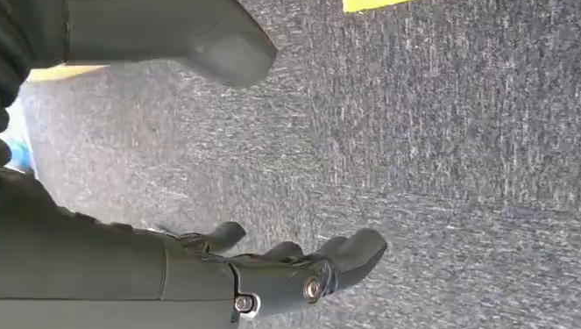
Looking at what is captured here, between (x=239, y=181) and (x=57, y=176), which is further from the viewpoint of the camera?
(x=57, y=176)

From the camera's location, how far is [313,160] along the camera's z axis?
0.800m

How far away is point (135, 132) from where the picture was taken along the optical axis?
4.508ft

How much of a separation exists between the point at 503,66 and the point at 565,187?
18.0 centimetres

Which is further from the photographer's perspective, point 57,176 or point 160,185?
point 57,176

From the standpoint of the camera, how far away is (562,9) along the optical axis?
0.472 metres

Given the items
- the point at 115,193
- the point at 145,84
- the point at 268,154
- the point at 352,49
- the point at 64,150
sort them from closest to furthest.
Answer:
the point at 352,49
the point at 268,154
the point at 145,84
the point at 115,193
the point at 64,150

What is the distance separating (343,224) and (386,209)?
11.3 centimetres

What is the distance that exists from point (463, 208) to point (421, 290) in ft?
0.592

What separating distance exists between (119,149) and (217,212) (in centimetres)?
66.1

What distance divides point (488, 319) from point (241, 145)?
0.642 meters

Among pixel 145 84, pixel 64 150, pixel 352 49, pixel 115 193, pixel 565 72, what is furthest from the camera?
pixel 64 150

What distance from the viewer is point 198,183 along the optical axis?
3.746 feet

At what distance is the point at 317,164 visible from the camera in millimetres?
795

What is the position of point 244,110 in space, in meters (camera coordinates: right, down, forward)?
(-0.114, -0.131, 0.927)

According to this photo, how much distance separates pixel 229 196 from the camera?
3.417 ft

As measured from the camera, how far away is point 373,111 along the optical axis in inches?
26.72

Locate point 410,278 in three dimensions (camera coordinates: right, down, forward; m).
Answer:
(0.219, 0.209, 0.690)

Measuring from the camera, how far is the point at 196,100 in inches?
41.69

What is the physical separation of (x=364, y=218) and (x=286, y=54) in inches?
14.53

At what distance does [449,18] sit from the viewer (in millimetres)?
563

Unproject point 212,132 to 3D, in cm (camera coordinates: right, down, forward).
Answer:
(-21.4, -8.6, 103.6)

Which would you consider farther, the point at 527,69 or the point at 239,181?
the point at 239,181
